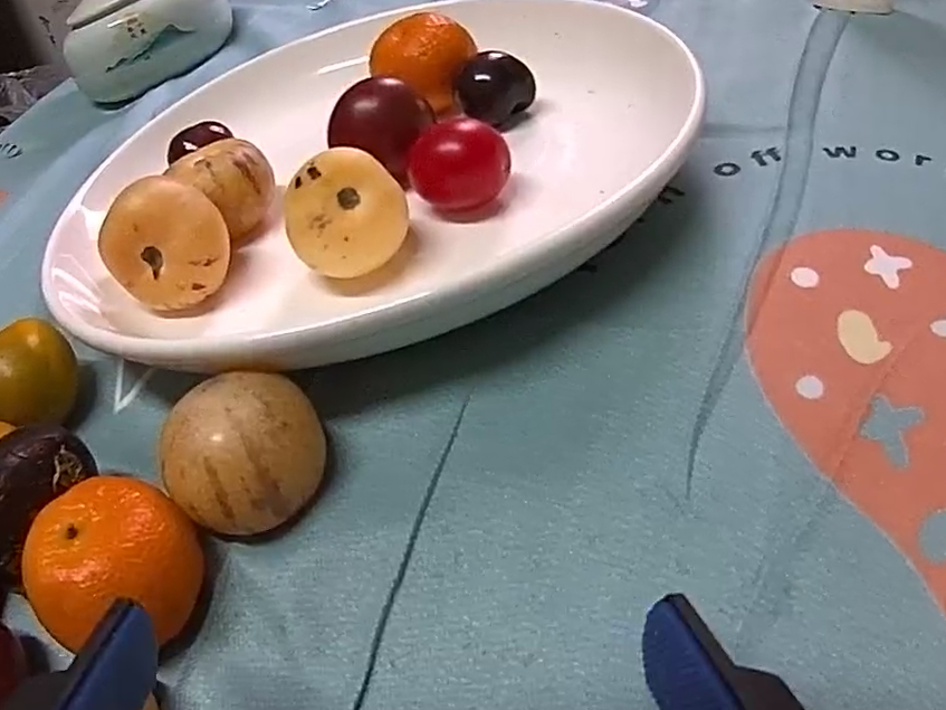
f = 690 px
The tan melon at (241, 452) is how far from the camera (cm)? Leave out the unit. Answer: 15.0
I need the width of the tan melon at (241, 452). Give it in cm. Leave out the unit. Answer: 4.0
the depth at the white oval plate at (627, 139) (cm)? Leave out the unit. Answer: 22.0
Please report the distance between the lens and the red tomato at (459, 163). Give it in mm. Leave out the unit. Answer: 200
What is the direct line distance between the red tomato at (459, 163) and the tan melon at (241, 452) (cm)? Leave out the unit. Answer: 11.2
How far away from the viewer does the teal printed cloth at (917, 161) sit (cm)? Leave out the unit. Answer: 18.4
